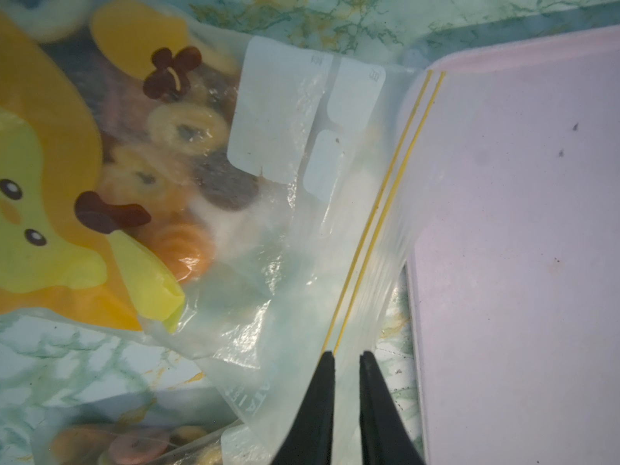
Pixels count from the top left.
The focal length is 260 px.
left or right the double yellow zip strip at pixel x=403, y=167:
right
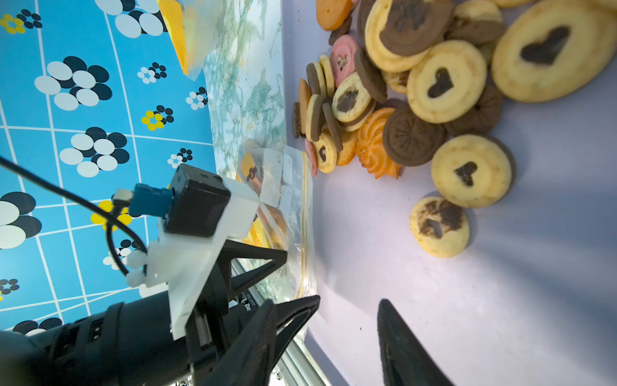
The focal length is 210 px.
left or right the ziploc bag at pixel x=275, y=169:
left
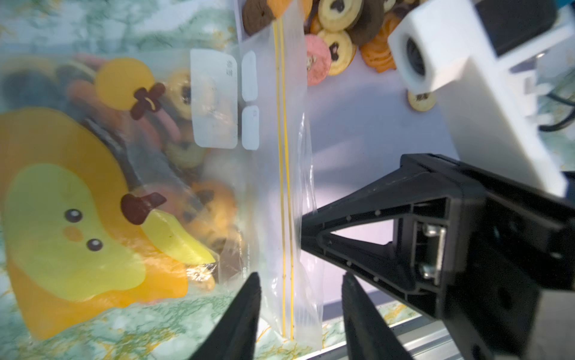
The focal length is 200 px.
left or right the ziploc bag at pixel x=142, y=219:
left
